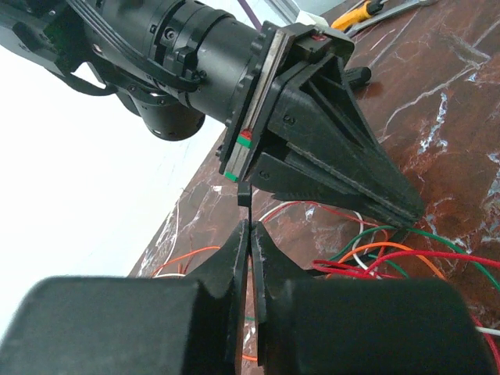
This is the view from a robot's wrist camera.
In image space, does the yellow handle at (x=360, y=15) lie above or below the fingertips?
The yellow handle at (x=360, y=15) appears above the fingertips in the photo.

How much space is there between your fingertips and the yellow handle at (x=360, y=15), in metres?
Measured at the fingertips, my distance to the yellow handle at (x=360, y=15) is 0.363 metres.

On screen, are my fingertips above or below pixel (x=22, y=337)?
The fingertips appear above pixel (x=22, y=337) in the photo.

